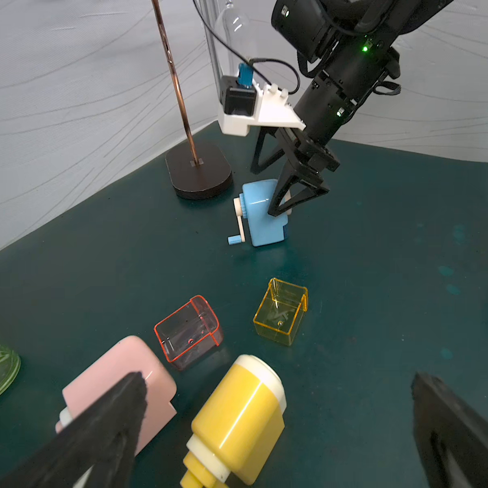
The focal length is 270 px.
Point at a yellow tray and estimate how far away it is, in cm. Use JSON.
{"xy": [281, 313], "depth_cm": 33.0}
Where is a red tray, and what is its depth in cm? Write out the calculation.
Location: (187, 332)
Endpoints: (163, 350), (215, 315)
Size in the image = sqrt((215 - 163)**2 + (350 - 315)**2) = 63 px
Real size ~ 6.8 cm
Depth = focal length * real size / size in the image = 270 * 6.8 / 63 = 29.1 cm
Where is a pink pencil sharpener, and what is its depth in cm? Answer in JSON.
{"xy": [127, 356], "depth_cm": 22.6}
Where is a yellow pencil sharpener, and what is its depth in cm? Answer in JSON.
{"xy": [237, 423], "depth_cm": 18.6}
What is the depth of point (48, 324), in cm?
34.5
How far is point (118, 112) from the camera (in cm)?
57.1
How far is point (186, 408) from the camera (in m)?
0.266
